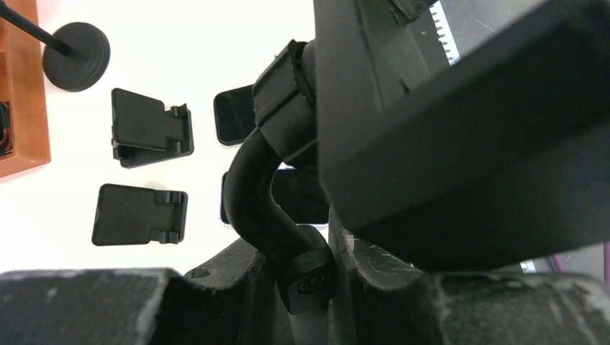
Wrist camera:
Question: how far behind the spot at pixel (249,170), depth-wise, is the spot at pixel (219,96)? In metres, please. No need to be exact. Tell me briefly.
Answer: Around 0.35 m, I think.

Question: how far behind the spot at pixel (244,213), depth-wise, is the spot at pixel (119,65)? In metres, please. No need to be exact. Tell me briefly.
Answer: Around 0.39 m, I think.

Question: How far away does the spot at pixel (49,142) sit from the point where this was shot? In metres, please. No need to be exact. Tell me briefly.
Answer: Estimated at 0.48 m.

Question: Depth of the spot at pixel (47,204) from the viewer? In metres, please. No need to be exact. Tell me briefly.
Answer: Roughly 0.47 m from the viewpoint.

Question: Would you say the spot at pixel (249,72) sits under 0.61 m away from the camera? (yes/no)
Answer: Yes

